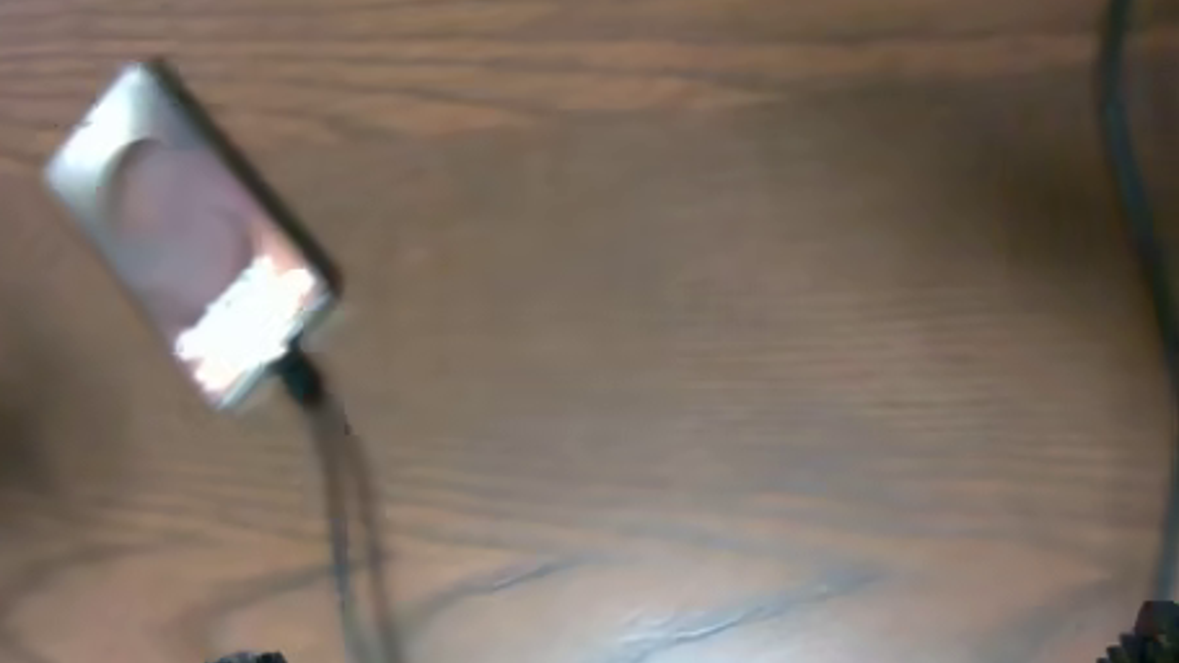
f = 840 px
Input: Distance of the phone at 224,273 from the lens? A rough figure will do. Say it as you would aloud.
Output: Three hundred sixty-seven millimetres.
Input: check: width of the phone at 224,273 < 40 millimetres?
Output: No.
